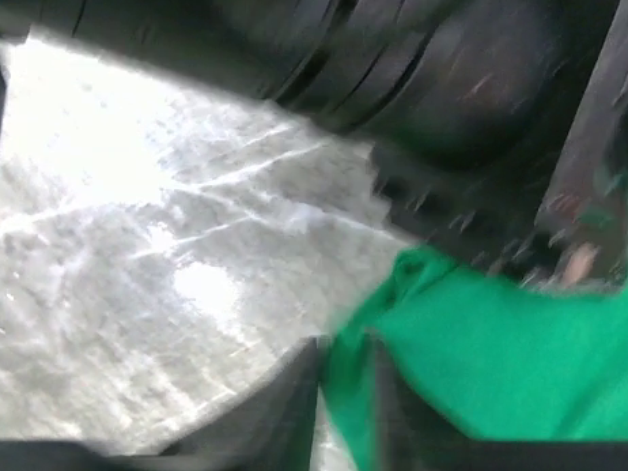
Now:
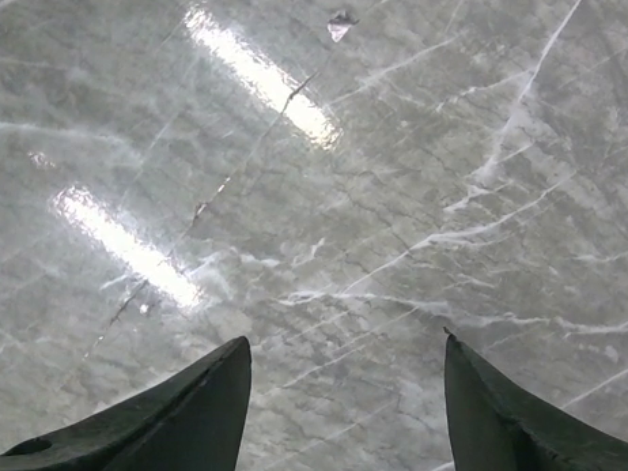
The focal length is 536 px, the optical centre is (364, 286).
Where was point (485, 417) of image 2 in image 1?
on the gripper
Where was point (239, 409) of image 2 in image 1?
on the gripper
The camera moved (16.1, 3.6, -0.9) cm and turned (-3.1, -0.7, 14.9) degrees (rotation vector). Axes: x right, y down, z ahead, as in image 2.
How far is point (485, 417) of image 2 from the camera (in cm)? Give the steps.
In image 1: it moves with the camera, so can't triangulate
Estimated depth ≈ 9.7 cm
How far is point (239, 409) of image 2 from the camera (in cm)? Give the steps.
In image 1: it moves with the camera, so can't triangulate
Estimated depth ≈ 13.8 cm
